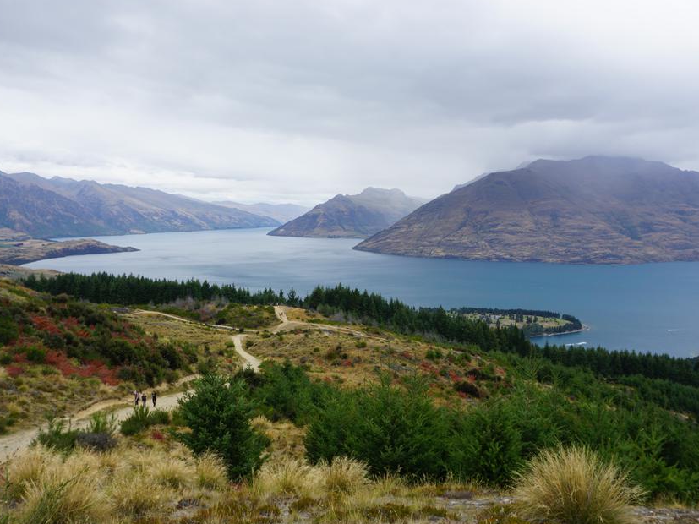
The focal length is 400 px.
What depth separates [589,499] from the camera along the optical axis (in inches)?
281

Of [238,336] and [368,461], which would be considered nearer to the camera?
[368,461]

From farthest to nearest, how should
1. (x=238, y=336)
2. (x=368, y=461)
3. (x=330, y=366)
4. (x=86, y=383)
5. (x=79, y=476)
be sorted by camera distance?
(x=238, y=336) → (x=330, y=366) → (x=86, y=383) → (x=368, y=461) → (x=79, y=476)

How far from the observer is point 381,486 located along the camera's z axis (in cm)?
987

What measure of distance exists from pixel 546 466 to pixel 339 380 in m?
32.3

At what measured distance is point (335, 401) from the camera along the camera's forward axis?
16.1m

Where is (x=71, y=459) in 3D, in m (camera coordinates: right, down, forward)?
(-7.07, 5.05, 10.11)

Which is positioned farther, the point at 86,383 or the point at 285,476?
the point at 86,383

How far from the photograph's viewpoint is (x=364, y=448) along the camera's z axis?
1176 cm

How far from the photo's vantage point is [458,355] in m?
59.2

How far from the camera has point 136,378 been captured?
30.4 m

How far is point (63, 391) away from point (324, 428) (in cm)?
1890

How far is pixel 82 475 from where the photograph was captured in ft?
27.2

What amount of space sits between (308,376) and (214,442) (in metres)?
27.8

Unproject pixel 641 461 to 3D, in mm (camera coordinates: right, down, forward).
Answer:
(8029, 5503, 11158)

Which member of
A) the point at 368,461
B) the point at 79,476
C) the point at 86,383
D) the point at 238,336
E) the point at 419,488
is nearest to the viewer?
the point at 79,476

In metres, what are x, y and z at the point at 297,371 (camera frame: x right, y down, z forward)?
(-5.12, 10.77, 39.00)

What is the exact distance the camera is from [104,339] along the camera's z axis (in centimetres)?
3252

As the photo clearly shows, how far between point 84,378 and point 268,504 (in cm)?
2387

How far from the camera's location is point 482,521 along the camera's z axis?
706cm

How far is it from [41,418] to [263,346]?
126 ft

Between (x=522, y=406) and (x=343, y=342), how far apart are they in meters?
45.5

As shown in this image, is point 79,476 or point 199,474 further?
point 199,474
